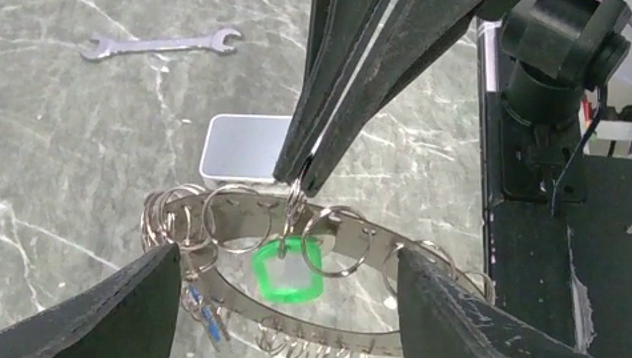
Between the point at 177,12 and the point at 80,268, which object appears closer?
the point at 80,268

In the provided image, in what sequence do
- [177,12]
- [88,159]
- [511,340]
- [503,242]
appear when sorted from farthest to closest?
[177,12], [88,159], [503,242], [511,340]

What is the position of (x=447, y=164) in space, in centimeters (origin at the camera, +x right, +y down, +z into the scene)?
(11.8, -1.3, 51.6)

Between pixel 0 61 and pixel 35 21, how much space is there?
0.210ft

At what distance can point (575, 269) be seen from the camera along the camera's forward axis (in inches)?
17.75

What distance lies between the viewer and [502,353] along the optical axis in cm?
8.1

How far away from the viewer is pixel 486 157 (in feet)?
1.686

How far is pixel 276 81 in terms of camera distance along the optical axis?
58.0 cm

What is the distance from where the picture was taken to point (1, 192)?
1.746 feet

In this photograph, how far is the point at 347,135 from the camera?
14.7 centimetres

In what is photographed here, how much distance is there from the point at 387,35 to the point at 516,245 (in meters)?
0.373

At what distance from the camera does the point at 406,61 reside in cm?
13.7

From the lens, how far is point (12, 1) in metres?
0.672

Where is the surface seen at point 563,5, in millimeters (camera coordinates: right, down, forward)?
(176, -123, 411)

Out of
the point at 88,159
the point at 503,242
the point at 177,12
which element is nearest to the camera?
the point at 503,242

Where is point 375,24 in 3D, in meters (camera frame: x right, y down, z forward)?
(0.014, -0.036, 0.135)

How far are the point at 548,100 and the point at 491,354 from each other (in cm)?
44.7

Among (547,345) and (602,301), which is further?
(602,301)

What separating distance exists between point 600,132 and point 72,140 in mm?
494

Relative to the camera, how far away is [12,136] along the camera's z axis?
0.567 m

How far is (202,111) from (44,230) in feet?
0.599

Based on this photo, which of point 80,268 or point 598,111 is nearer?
point 598,111

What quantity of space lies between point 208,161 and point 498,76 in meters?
0.287
